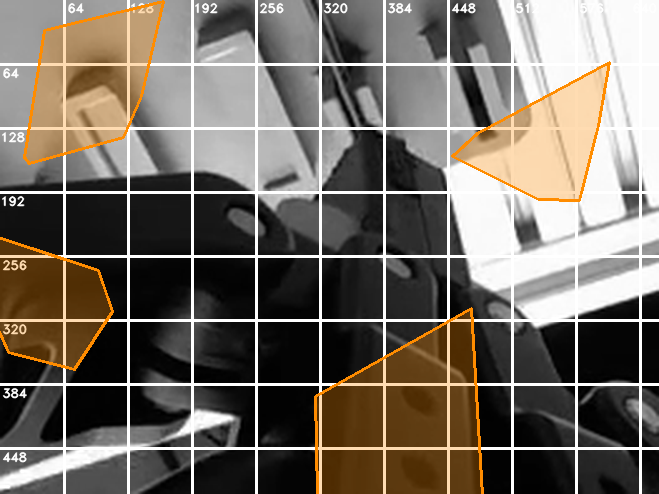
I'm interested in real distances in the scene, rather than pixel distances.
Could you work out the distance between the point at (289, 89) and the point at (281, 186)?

3.2 centimeters

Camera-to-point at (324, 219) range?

14.1 centimeters

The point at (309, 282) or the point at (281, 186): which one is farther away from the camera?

The point at (281, 186)

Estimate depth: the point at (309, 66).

31.9 centimeters

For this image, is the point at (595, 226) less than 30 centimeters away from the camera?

Nope

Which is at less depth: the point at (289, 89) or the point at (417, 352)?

The point at (417, 352)

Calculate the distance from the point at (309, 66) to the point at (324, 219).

18.7 centimeters

